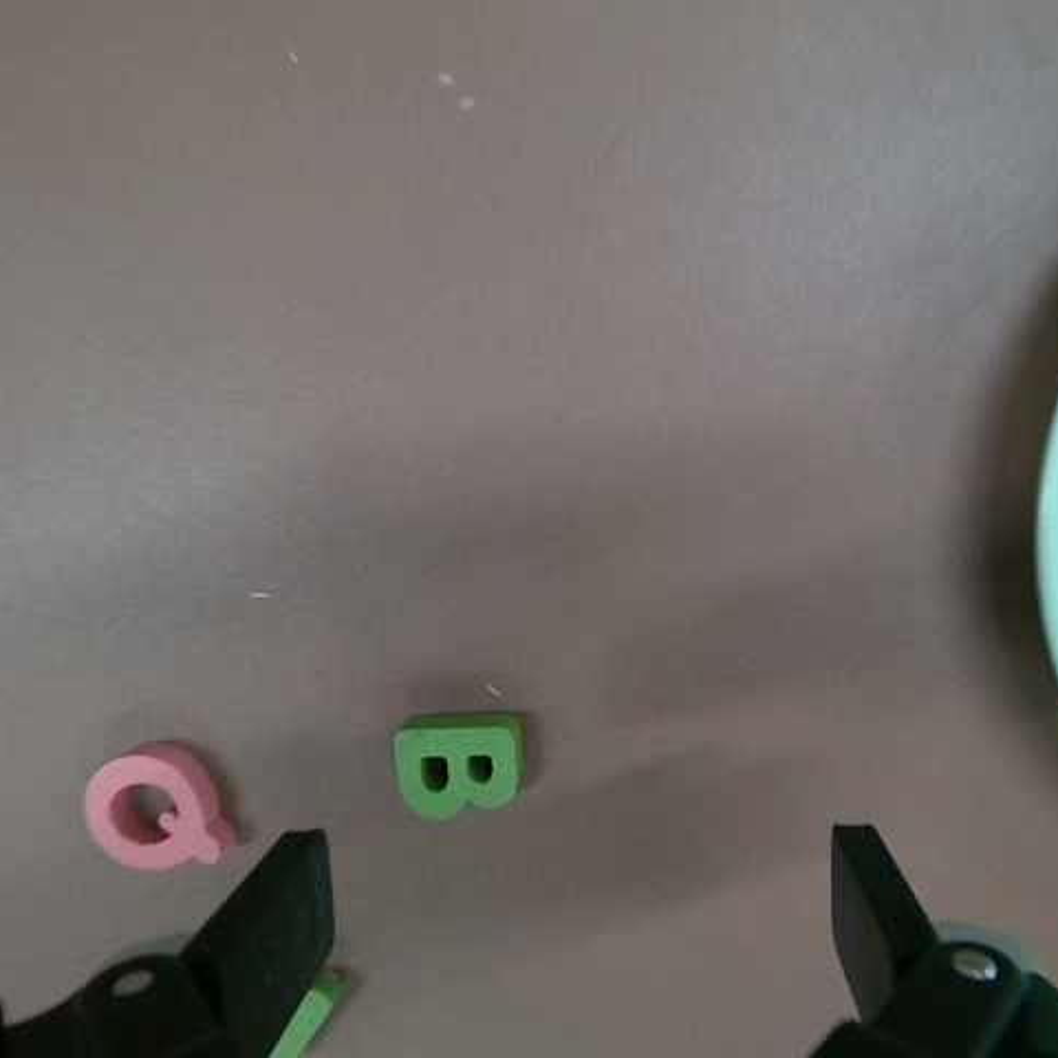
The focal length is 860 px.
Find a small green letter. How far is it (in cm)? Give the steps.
Position in the image: (459, 759)
Endpoints: (397, 767), (521, 767)
Span in pixels = 521 − 397 = 124 px
Real span ≈ 3.2 cm
Depth = focal length × real span / span in pixels = 860 × 3.2 / 124 = 22.2 cm
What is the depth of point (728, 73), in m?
0.192
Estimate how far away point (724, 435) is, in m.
0.206
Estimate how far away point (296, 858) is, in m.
0.136
